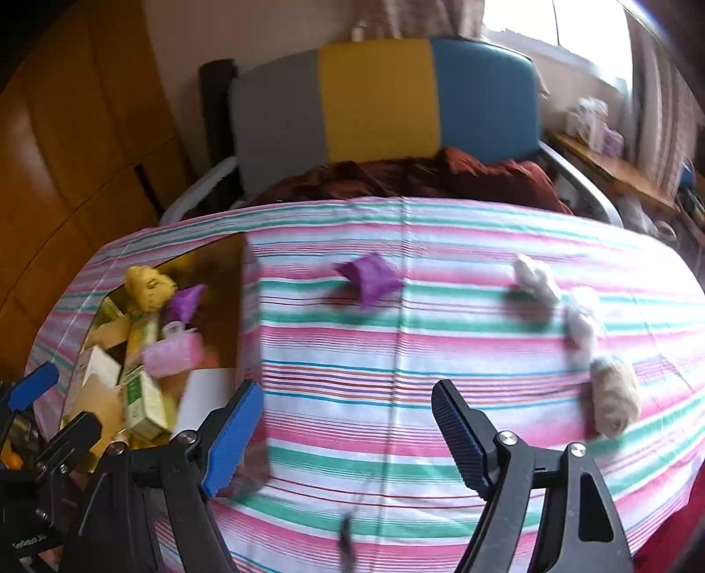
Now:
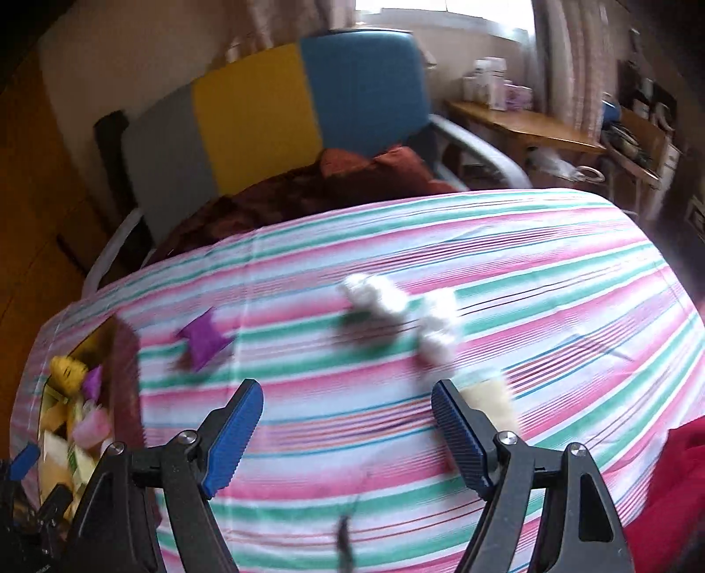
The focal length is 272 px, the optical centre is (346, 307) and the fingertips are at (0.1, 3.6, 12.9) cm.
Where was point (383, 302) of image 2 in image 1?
[548, 286]
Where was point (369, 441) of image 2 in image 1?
[536, 403]
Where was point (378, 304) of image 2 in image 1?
[545, 286]
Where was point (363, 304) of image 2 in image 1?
[532, 283]
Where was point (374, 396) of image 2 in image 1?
[538, 364]
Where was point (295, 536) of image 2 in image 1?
[468, 496]
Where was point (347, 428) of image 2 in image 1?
[517, 389]
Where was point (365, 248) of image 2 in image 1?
[512, 241]
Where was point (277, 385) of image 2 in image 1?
[453, 339]
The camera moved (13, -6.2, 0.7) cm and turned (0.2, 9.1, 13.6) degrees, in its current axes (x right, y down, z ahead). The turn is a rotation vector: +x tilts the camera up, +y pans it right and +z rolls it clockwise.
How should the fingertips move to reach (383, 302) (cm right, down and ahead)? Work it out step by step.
Same point in image 1: (548, 286)
Lens distortion: too large to triangulate
Depth ≈ 24.9 cm
Right of the camera = (x − centre x) × depth / focal length = (383 − 346) × 24.9 / 272 = 3.4 cm
Down from the camera = (y − centre y) × depth / focal length = (302 − 307) × 24.9 / 272 = -0.5 cm
From the fingertips = (right, down, depth) − fingertips = (3.4, -0.5, 24.9) − (0.1, 3.6, 12.9) = (3.3, -4.1, 12.0) cm
Between the fingers? no
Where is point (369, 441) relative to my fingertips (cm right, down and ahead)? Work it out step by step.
Same point in image 1: (536, 403)
Lens distortion: too large to triangulate
Depth ≈ 19.9 cm
Right of the camera ≈ 1.9 cm
Down from the camera ≈ 10.8 cm
From the fingertips = (right, down, depth) − fingertips = (1.9, 10.8, 19.9) − (0.1, 3.6, 12.9) = (1.8, 7.2, 7.0) cm
Between the fingers? no
